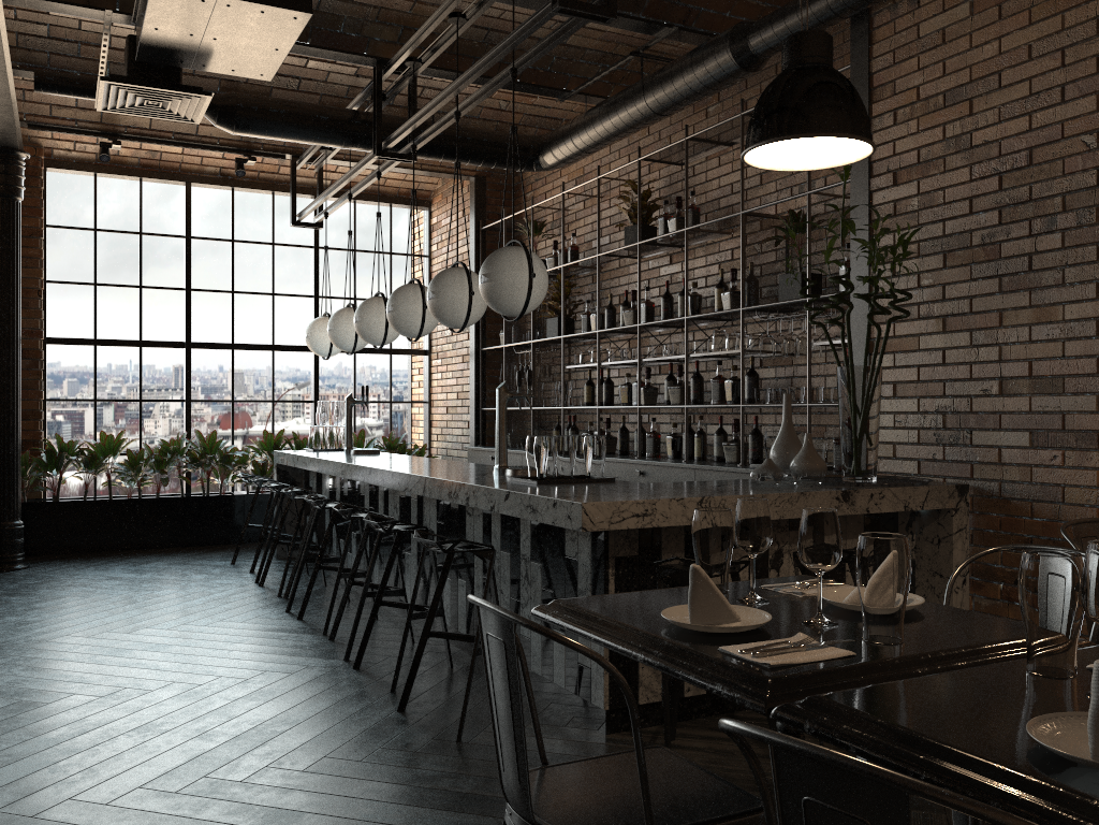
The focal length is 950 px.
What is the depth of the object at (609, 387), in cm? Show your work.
Endpoints: (608, 368), (608, 406)
Real size ≈ 29.1 cm
Size in pixels = 406 - 368 = 38 px
Distance from the camera = focal length × real size / size in pixels = 950 × 29.1 / 38 = 727.5 cm
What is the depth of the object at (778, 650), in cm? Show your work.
Endpoints: (719, 648), (854, 655)
Real size ≈ 25.6 cm
Size in pixels = √((854 - 719)² + (655 - 648)²) = 135 px
Distance from the camera = focal length × real size / size in pixels = 950 × 25.6 / 135 = 180.1 cm
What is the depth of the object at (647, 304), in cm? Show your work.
Endpoints: (646, 286), (646, 323)
Real size ≈ 25.9 cm
Size in pixels = 323 - 286 = 37 px
Distance from the camera = focal length × real size / size in pixels = 950 × 25.9 / 37 = 665.0 cm
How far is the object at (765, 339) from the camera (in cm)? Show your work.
Endpoints: (766, 314), (774, 355)
Real size ≈ 24.5 cm
Size in pixels = √((774 - 766)² + (355 - 314)²) = 42 px
Distance from the camera = focal length × real size / size in pixels = 950 × 24.5 / 42 = 554.2 cm
